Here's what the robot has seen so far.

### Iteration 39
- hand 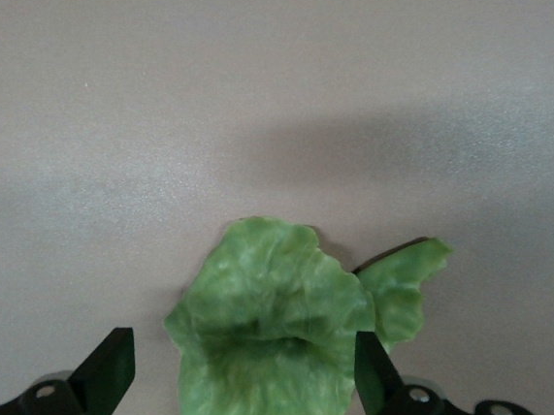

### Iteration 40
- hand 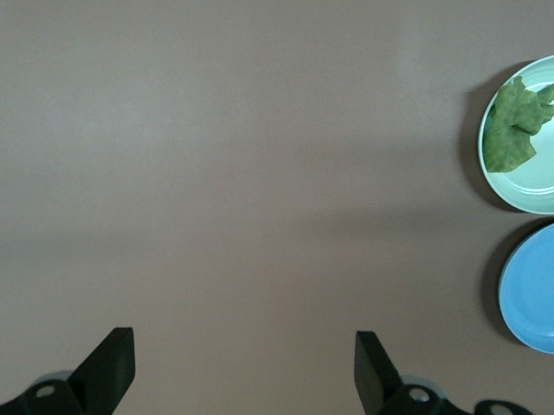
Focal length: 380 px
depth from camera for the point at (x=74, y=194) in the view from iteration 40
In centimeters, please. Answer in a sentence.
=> That's 49.7 cm.

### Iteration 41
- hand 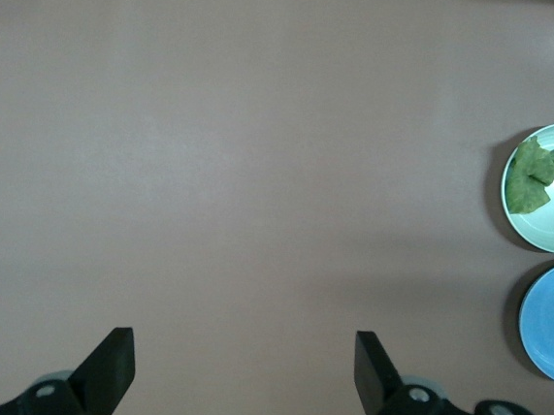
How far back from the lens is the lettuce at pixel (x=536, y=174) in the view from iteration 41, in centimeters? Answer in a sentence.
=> Its depth is about 56.6 cm.
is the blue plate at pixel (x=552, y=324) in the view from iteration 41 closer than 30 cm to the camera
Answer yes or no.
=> No.
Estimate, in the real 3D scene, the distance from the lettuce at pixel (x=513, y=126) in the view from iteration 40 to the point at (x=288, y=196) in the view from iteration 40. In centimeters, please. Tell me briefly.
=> 29.4 cm or so.
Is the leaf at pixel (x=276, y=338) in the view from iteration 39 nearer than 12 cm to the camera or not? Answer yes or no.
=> No.
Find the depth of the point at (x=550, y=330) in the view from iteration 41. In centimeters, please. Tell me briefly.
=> Somewhere near 59.1 cm.
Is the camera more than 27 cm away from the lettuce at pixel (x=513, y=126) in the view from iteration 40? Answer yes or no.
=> Yes.
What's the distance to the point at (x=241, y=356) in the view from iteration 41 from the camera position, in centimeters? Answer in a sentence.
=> It's 60.4 cm away.
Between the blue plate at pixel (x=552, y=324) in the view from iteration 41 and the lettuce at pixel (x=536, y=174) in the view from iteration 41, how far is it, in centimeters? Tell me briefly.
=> approx 23.8 cm
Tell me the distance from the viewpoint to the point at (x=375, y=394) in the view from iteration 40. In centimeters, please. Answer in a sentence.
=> That's 12.0 cm.
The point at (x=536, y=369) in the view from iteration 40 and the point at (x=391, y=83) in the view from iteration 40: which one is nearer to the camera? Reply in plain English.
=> Should be the point at (x=391, y=83) in the view from iteration 40.
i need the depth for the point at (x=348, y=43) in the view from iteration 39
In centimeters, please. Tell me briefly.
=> Maybe 17.0 cm.
